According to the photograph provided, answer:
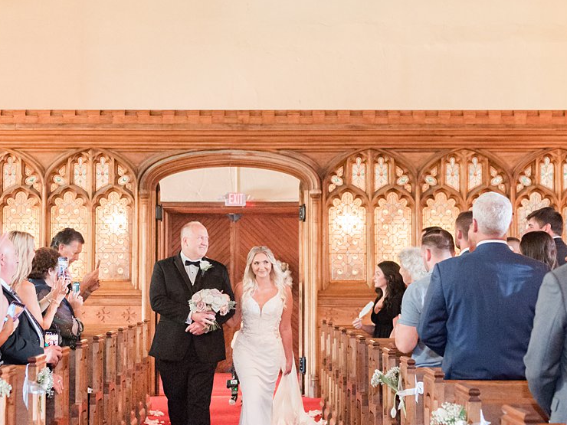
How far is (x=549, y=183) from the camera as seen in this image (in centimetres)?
1157

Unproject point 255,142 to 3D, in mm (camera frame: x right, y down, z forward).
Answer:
(-350, -857, 11437)

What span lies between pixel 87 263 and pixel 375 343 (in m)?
6.06

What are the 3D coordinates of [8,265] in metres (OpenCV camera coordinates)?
(-1.36, 0.26, 4.48)

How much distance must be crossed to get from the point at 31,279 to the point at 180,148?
18.2 feet

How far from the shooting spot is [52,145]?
36.8 feet

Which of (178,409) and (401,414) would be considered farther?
(178,409)

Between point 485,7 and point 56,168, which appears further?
point 485,7

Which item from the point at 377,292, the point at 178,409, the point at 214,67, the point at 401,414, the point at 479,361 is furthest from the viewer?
the point at 214,67

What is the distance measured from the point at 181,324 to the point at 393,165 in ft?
18.8

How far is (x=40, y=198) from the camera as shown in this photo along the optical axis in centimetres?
1116

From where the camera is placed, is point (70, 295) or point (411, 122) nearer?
point (70, 295)

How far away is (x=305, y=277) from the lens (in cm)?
1168

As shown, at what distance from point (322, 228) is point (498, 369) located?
7389 millimetres

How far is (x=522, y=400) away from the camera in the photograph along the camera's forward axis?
12.5 ft

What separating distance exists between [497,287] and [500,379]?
42 centimetres

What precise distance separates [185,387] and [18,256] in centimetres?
187

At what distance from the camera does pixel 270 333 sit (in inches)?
264

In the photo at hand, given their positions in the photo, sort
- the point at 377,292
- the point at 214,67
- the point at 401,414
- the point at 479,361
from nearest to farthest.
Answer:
the point at 479,361, the point at 401,414, the point at 377,292, the point at 214,67

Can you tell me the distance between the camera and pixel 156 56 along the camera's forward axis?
1385cm

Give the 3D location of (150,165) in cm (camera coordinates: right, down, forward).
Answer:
(-163, -58, 1127)

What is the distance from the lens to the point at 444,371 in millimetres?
4254

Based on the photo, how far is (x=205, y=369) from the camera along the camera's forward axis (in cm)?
644
